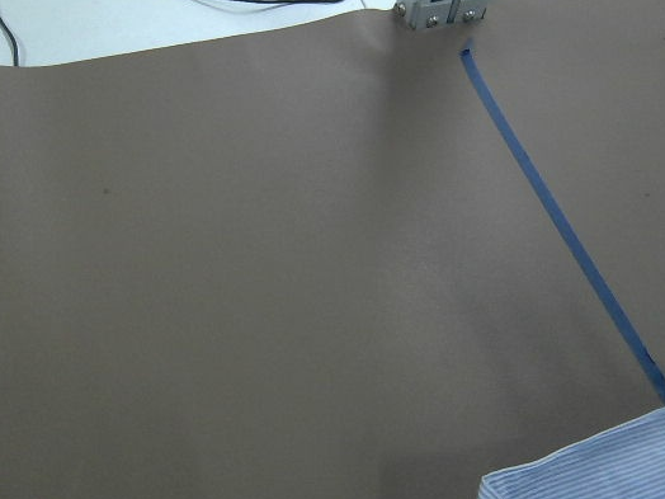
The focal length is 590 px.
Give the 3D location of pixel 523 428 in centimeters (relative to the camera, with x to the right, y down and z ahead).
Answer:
(10.5, 9.8, 31.9)

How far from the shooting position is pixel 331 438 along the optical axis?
0.307m

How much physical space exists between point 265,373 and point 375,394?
0.061m

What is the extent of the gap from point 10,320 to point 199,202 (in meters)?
0.126

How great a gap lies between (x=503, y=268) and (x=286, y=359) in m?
0.149

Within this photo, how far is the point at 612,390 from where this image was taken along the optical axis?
0.336m

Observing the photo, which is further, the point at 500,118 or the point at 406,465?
the point at 500,118

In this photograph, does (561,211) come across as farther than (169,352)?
Yes

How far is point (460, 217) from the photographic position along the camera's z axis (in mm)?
387

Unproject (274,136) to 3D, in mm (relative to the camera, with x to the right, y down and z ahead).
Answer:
(-39, -77, 407)

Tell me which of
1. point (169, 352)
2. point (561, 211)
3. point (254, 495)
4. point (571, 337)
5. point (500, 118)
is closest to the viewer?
point (254, 495)

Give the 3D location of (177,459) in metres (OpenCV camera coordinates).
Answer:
(-0.079, 0.106, 0.295)

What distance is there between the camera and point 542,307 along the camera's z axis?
0.359 m

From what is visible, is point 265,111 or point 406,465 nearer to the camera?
point 406,465

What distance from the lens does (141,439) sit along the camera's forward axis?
0.298 meters

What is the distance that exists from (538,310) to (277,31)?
0.282 meters

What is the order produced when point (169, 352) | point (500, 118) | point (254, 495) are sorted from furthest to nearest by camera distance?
point (500, 118)
point (169, 352)
point (254, 495)

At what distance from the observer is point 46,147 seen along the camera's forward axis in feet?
1.259

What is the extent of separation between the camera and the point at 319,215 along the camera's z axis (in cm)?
37.8

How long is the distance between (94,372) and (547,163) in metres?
0.323

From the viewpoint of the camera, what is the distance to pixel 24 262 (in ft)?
1.123

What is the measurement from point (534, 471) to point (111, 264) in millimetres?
260

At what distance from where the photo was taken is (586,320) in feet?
1.172
